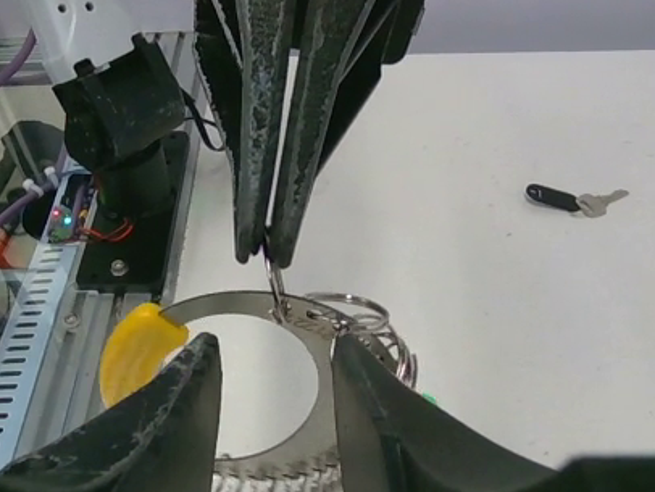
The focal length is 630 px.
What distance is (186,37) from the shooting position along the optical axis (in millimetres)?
756

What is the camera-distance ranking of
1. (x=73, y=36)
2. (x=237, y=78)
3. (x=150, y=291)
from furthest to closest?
1. (x=150, y=291)
2. (x=73, y=36)
3. (x=237, y=78)

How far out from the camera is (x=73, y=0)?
414 mm

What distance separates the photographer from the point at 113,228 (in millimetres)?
519

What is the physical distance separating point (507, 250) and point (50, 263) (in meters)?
0.375

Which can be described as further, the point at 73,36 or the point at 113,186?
the point at 113,186

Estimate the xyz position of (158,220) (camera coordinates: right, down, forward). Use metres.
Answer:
(-0.144, -0.022, 0.528)

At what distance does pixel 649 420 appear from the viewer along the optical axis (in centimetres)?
41.8

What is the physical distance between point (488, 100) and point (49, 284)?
46.3 cm

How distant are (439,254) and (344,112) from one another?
0.361 metres

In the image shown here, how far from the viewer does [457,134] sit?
2.055 ft

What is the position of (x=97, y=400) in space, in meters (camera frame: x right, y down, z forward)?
(-0.159, 0.107, 0.419)

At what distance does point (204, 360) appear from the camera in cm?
12.0

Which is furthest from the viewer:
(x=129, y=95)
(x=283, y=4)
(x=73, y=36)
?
(x=129, y=95)

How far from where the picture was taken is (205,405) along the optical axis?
113 mm

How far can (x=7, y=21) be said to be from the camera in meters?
0.729

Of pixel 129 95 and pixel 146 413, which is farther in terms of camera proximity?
pixel 129 95

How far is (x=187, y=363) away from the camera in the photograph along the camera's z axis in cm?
11.7

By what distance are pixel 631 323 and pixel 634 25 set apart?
46.8 cm

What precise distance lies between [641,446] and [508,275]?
153mm

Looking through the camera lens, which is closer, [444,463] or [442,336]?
[444,463]

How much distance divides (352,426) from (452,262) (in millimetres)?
416

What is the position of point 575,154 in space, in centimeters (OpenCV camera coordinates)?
(23.1, -8.6, 60.8)
